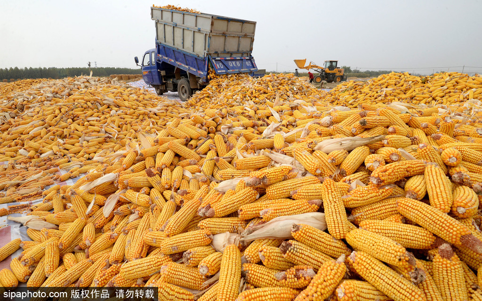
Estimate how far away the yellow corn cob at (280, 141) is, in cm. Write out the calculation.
Opposite edges: (277, 133), (277, 150)
Physical size ≈ 24.7 cm
Apparent size = 150 − 133 = 17 px
Focal length ≈ 230 px
Depth = focal length × physical size / apparent size = 230 × 24.7 / 17 = 334.2 cm
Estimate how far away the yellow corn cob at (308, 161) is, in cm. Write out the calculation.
Opposite edges: (294, 148), (321, 173)
Physical size ≈ 39.5 cm
Apparent size = √((321 − 294)² + (173 − 148)²) = 37 px
Depth = focal length × physical size / apparent size = 230 × 39.5 / 37 = 245.5 cm
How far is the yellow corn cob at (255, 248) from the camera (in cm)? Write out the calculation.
Opposite edges: (247, 262), (275, 238)
Physical size ≈ 31.3 cm
Apparent size = √((275 − 247)² + (262 − 238)²) = 37 px
Depth = focal length × physical size / apparent size = 230 × 31.3 / 37 = 194.6 cm
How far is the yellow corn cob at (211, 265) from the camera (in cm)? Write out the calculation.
Opposite edges: (198, 269), (222, 254)
Physical size ≈ 24.4 cm
Apparent size = √((222 − 198)² + (269 − 254)²) = 28 px
Depth = focal length × physical size / apparent size = 230 × 24.4 / 28 = 200.4 cm
